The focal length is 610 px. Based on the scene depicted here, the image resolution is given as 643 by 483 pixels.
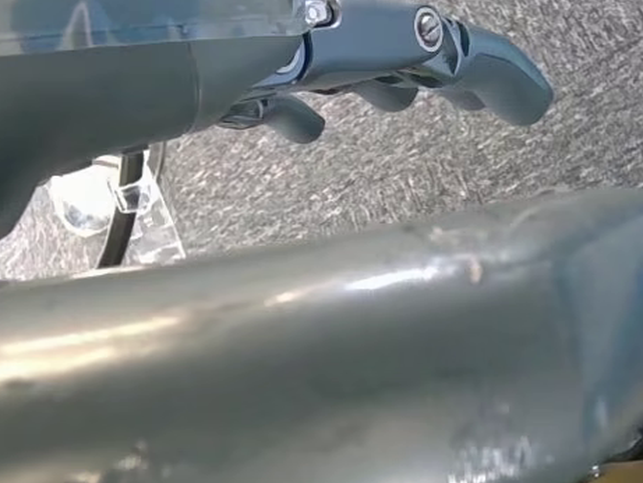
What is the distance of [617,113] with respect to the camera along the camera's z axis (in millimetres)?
314

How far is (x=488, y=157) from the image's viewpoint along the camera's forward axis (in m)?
0.357

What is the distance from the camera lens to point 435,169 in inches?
14.83

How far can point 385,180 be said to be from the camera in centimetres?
39.8

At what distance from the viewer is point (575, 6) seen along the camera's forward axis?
32.9cm

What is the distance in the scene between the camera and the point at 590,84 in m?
0.323
